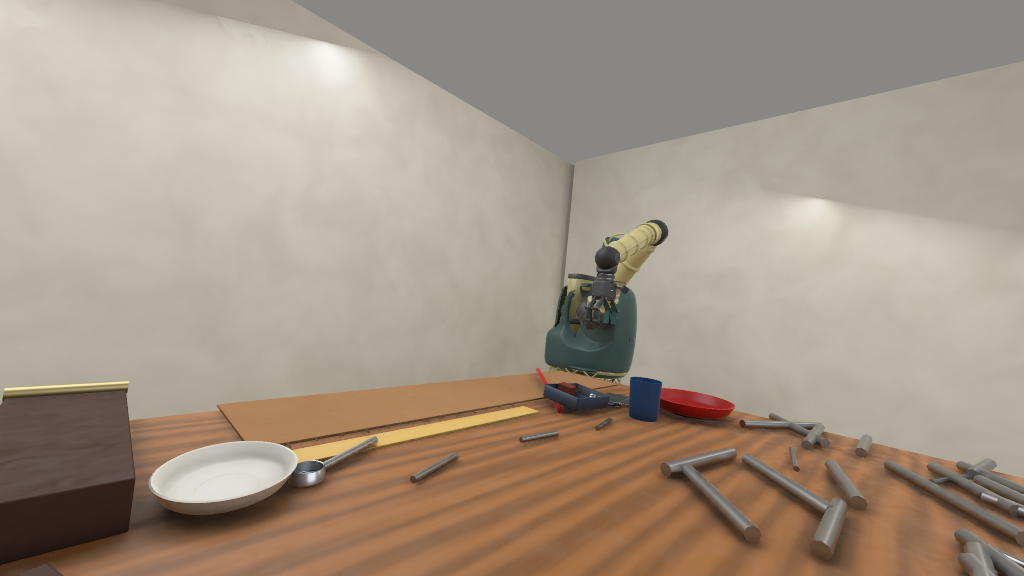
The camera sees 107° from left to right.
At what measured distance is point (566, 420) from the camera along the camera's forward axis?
1015mm

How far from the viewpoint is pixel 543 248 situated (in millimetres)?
3626

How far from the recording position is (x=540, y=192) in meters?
3.560

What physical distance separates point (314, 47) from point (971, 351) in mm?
3841

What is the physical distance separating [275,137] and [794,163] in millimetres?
3189

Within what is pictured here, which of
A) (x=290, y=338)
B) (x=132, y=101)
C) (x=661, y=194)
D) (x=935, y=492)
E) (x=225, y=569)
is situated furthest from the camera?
(x=661, y=194)

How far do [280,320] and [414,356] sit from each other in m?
0.882

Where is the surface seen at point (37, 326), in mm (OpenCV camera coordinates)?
(-1805, 146, 1449)

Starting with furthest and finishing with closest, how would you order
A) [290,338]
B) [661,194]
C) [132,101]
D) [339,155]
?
1. [661,194]
2. [339,155]
3. [290,338]
4. [132,101]

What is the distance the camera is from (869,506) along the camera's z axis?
0.673 m

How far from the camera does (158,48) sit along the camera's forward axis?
65.27 inches

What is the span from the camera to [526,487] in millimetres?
619

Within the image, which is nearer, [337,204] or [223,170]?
[223,170]

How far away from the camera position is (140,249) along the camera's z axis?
164.3 centimetres

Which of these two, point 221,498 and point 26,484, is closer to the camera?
point 26,484

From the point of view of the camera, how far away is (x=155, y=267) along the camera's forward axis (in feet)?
5.511

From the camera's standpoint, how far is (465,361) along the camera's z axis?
2.986 m

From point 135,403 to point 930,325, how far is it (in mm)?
3940

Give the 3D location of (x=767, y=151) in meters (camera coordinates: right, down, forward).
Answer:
(1.797, -0.960, 2.679)

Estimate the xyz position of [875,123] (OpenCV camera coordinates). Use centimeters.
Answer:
(219.8, -99.5, 230.4)

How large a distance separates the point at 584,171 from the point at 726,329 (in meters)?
1.935

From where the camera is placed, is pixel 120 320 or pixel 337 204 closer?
pixel 120 320

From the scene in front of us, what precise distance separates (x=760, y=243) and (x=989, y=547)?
2.473 m
